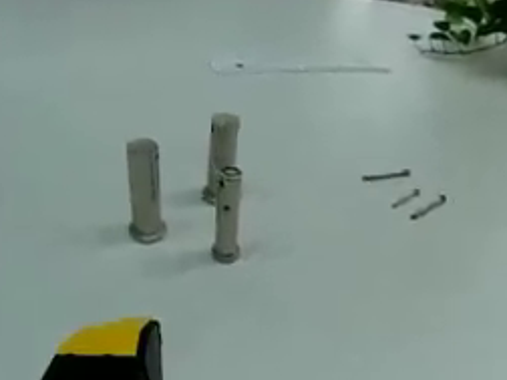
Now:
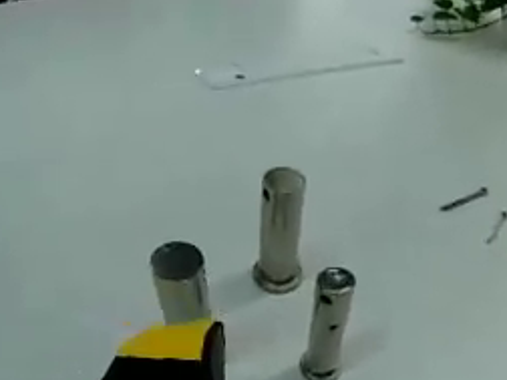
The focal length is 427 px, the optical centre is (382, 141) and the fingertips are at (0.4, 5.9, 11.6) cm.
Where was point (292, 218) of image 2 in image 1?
[229, 148]
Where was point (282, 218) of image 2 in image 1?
[222, 151]
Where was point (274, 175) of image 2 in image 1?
[218, 115]
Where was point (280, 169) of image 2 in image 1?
[227, 115]
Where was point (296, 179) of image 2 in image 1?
[233, 118]
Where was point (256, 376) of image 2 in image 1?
[175, 251]
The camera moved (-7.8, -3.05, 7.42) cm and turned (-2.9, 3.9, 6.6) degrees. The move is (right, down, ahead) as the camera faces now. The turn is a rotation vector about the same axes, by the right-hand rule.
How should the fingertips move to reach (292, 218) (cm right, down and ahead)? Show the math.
Same point in image 1: (229, 148)
Lens distortion: too large to triangulate
Depth ≈ 19.0 cm
Right of the camera = (x − centre x) × depth ÷ focal length = (292 − 382) × 19.0 ÷ 427 = -4.0 cm
Down from the camera = (y − centre y) × depth ÷ focal length = (218 − 141) × 19.0 ÷ 427 = 3.4 cm
Offset = (right, down, depth) − fingertips = (-4.0, 3.4, 19.0) − (0.4, 5.9, 11.6) = (-4.4, -2.5, 7.4) cm
If I closed now, would that point be between the fingertips? no
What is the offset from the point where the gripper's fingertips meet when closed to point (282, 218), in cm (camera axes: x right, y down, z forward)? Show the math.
Same point in image 1: (222, 151)
Lens distortion: too large to triangulate
Depth ≈ 18.7 cm
Right of the camera ≈ -4.5 cm
Down from the camera ≈ 3.5 cm
Offset = (right, down, depth) − fingertips = (-4.5, 3.5, 18.7) − (0.4, 5.9, 11.6) = (-4.9, -2.4, 7.1) cm
If I closed now, would that point be between the fingertips? no
